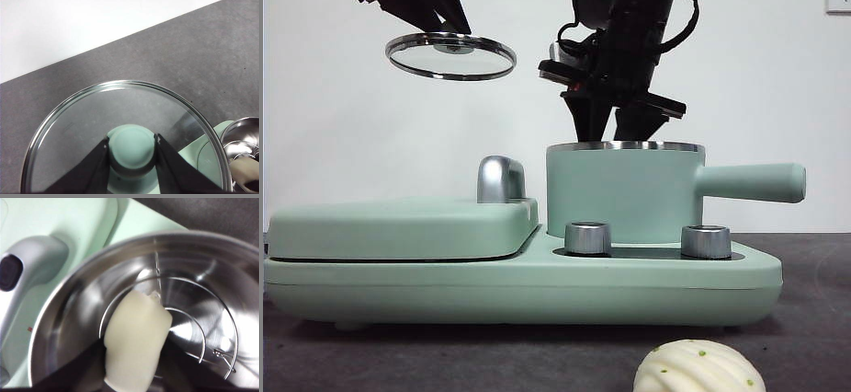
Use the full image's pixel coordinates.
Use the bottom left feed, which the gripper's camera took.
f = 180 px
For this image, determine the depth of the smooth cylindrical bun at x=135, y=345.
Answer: Close to 3.6 in.
